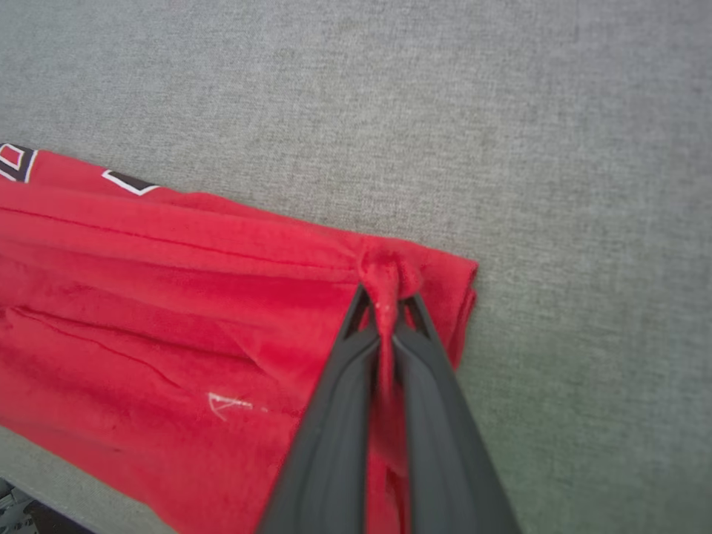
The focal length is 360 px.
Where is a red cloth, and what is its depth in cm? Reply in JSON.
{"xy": [133, 297], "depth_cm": 15.7}
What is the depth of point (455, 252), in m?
0.137
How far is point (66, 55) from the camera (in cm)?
22.7
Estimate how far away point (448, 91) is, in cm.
15.4
